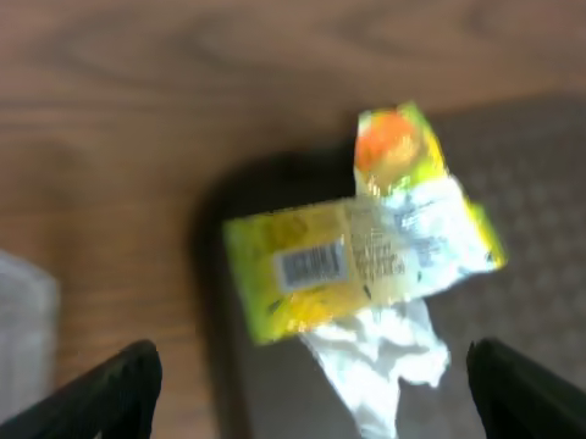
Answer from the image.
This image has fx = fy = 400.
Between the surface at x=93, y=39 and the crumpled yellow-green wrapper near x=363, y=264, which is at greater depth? the surface at x=93, y=39
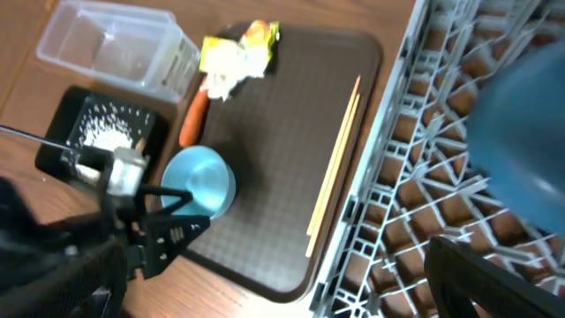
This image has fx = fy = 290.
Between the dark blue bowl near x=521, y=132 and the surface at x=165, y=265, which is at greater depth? the surface at x=165, y=265
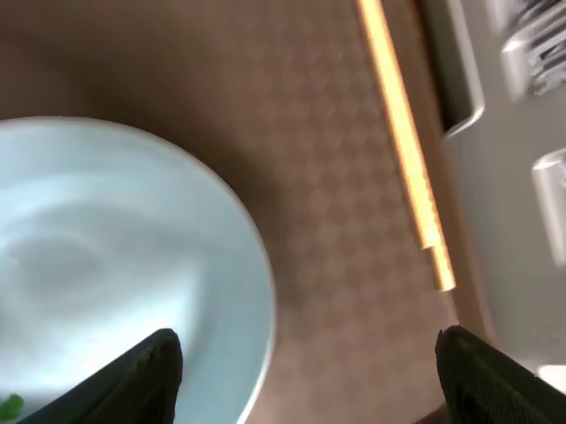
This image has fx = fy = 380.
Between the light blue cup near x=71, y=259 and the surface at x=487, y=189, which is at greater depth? the surface at x=487, y=189
